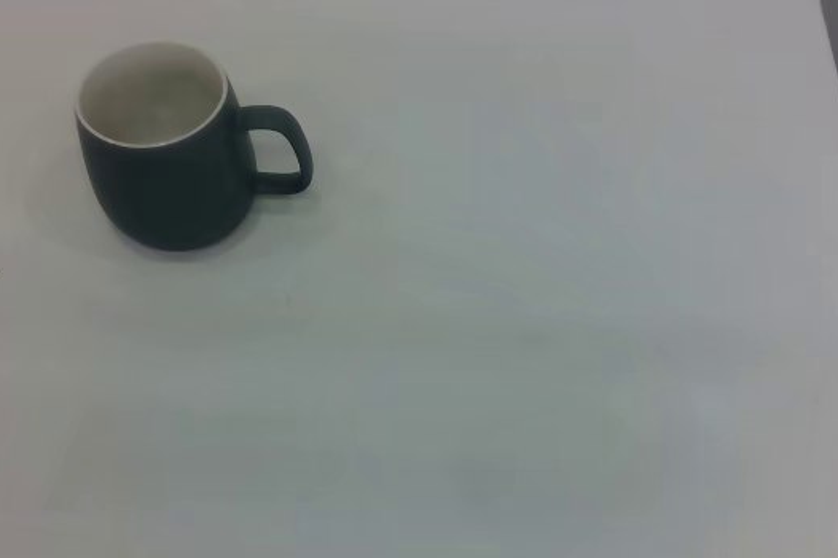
### For my lab report, what is the width of the grey cup? [cm]
9.4cm

### Work out how far the grey cup is from the camera's viewpoint. [cm]
49.8cm

